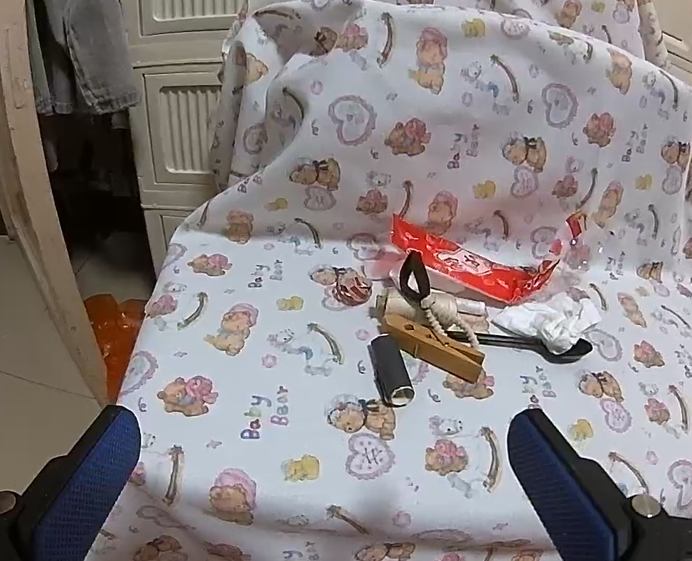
The vector from the bear-print cloth at (295, 421) to the red snack wrapper at (473, 261) has a length of 18.8 centimeters.
The camera is separated from the red snack wrapper at (473, 261) by 33.1 centimeters.
Of the spot at (653, 208) and the bear-print cloth at (295, 421), nearest the camera position is the bear-print cloth at (295, 421).
The front-to-back separation from the black cylinder at (392, 369) back to the crumpled white tissue at (551, 323) is 3.9 centimeters.
Seen from the camera, the wooden clothespin at (434, 344) lies at a depth of 26.3 centimeters.
The distance of the crumpled white tissue at (551, 323) from the black cylinder at (392, 369) is about 12.8 centimeters.
